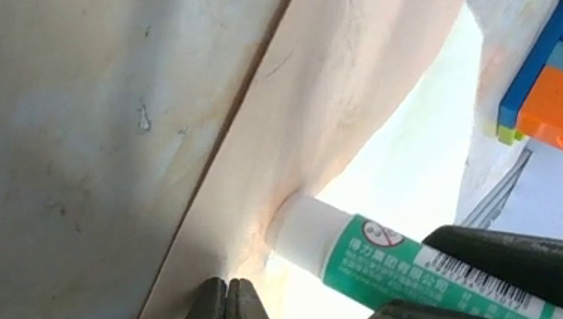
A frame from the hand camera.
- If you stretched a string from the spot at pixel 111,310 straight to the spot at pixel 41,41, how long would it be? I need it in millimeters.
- about 58 millimeters
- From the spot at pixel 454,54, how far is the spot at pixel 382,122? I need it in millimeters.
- about 51 millimeters
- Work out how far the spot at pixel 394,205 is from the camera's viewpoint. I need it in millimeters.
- about 254 millimeters
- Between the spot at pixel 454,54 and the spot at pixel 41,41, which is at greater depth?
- the spot at pixel 454,54
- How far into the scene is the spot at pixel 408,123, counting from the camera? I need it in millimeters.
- about 222 millimeters
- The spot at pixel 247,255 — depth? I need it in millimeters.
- about 156 millimeters
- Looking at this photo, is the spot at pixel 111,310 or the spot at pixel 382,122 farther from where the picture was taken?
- the spot at pixel 382,122
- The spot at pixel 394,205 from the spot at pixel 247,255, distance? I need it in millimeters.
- about 111 millimeters
